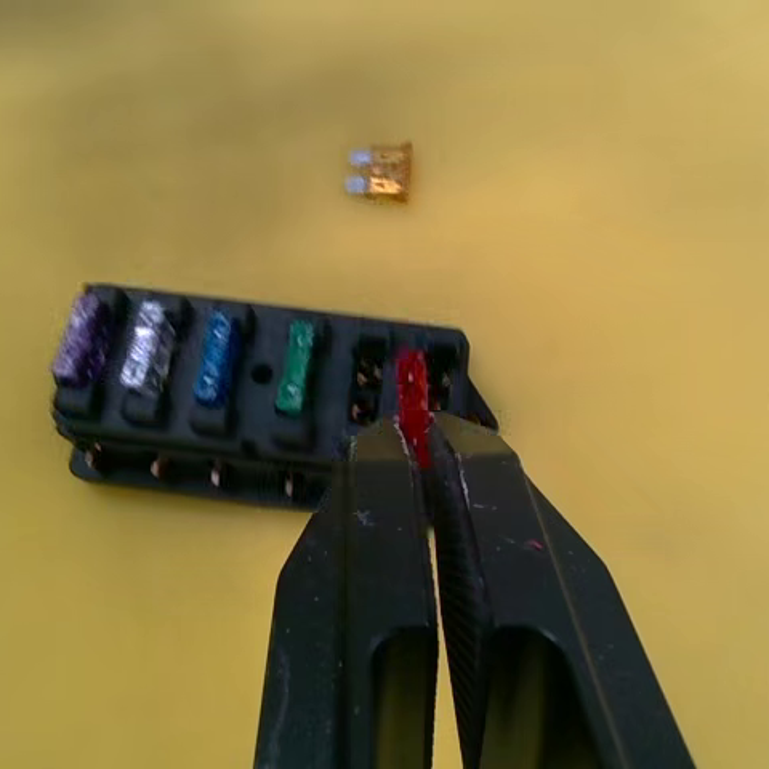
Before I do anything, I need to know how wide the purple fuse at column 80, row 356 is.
roughly 1.0cm
